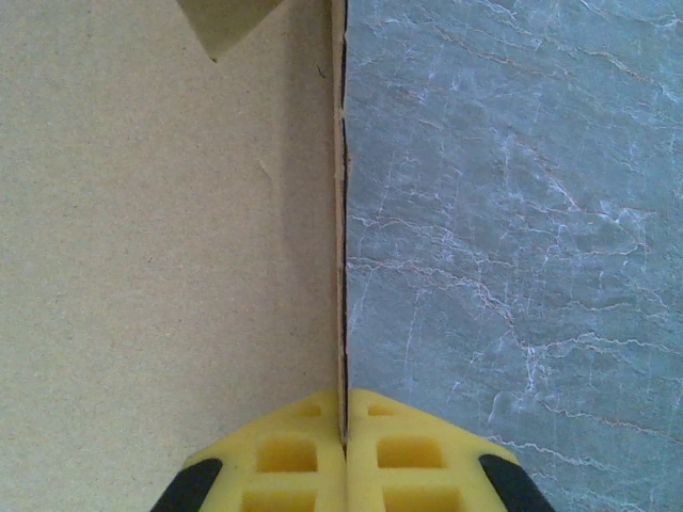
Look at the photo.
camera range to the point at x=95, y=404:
14 cm
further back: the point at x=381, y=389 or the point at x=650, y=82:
the point at x=650, y=82
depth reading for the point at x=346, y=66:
19 cm
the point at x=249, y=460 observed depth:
7 cm
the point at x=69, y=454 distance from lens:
14 cm
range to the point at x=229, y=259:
16 cm
